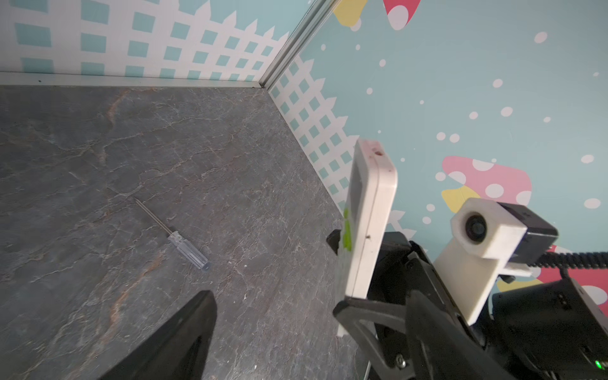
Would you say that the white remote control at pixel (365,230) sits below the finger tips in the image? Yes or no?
No
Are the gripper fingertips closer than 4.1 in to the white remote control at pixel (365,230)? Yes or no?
Yes
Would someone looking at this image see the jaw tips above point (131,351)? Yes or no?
Yes
